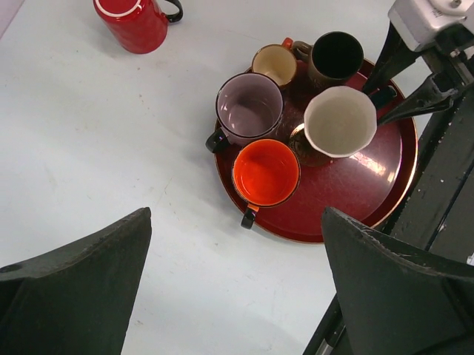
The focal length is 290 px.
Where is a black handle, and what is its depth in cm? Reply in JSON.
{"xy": [218, 142], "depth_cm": 38.7}
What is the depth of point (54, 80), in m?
0.488
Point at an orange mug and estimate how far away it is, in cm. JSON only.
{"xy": [265, 169], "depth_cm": 44.8}
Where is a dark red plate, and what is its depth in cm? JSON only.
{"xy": [366, 184], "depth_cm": 44.5}
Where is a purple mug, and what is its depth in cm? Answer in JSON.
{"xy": [249, 101], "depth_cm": 45.1}
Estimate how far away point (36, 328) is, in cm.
6.6
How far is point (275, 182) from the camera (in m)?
0.441
